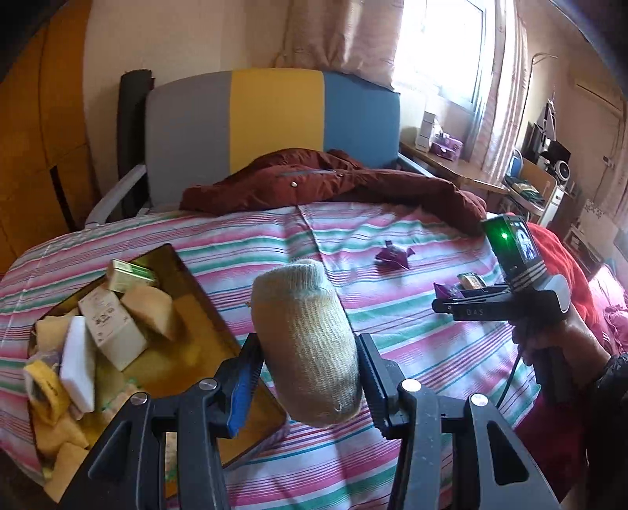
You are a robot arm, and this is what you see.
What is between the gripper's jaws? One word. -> Sock
What distance is there between pixel x=275, y=287 and pixel x=237, y=163? Report lengths in mm. -> 927 mm
Which one's further back, the golden box at x=188, y=314 or pixel x=378, y=400? -> the golden box at x=188, y=314
Camera distance of the rolled cream knitted sock at x=308, y=345? Report lengths in mm. -> 89 mm
Which one's further back, pixel x=237, y=163 or pixel x=275, y=287? -> pixel x=237, y=163
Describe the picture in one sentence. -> A black gripper is around a rolled cream sock above a bed with a striped cover, beside a gold tray of small items, while a hand on the right holds a black device.
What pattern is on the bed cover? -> Multicoloured stripes
